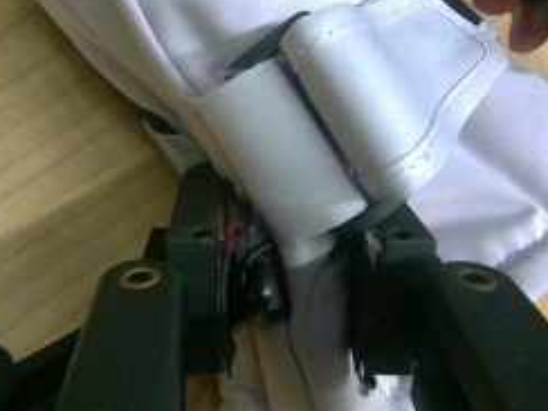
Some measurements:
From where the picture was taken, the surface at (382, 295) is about 7.8 cm away.
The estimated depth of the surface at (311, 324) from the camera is 8.6 cm.
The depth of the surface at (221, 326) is 8.0 cm.
